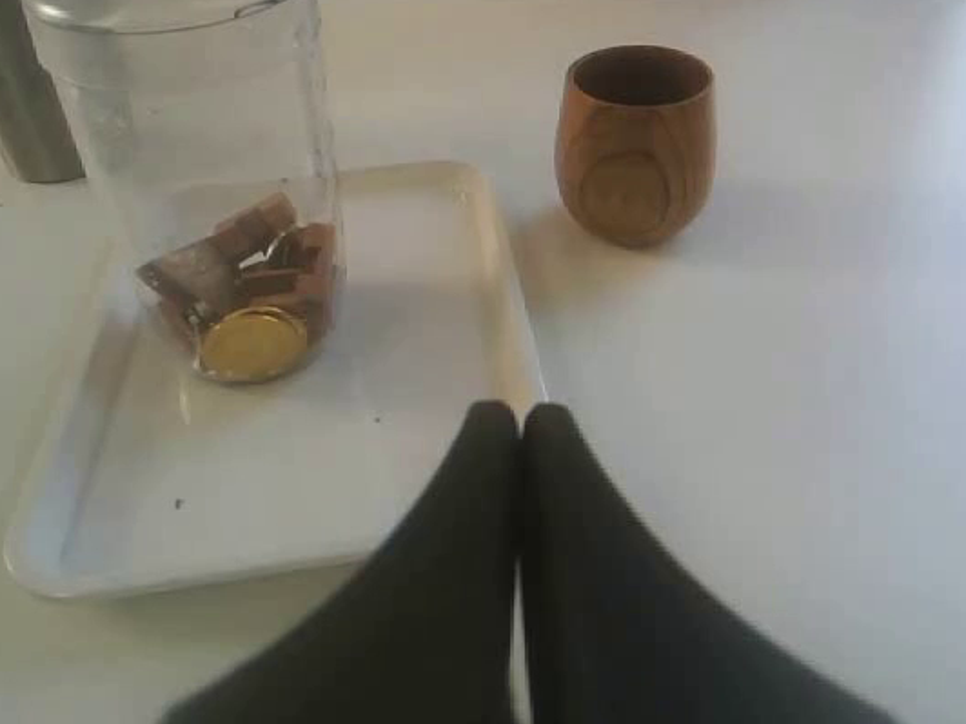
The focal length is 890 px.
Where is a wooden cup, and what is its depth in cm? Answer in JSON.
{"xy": [638, 144], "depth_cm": 41.1}
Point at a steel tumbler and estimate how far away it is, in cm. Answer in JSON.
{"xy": [2, 40], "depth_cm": 45.7}
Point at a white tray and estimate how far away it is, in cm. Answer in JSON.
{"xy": [420, 458], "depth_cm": 33.9}
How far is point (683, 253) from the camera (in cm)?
44.8
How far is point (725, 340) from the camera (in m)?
0.39
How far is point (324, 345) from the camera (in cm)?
39.2
